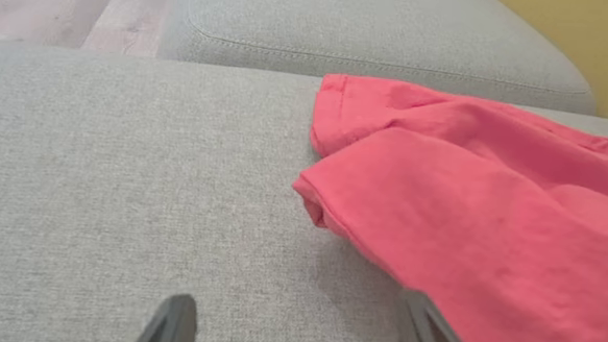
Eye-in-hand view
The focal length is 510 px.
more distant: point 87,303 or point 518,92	Point 518,92
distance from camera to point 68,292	186mm
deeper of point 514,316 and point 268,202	Point 268,202
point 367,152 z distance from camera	204mm
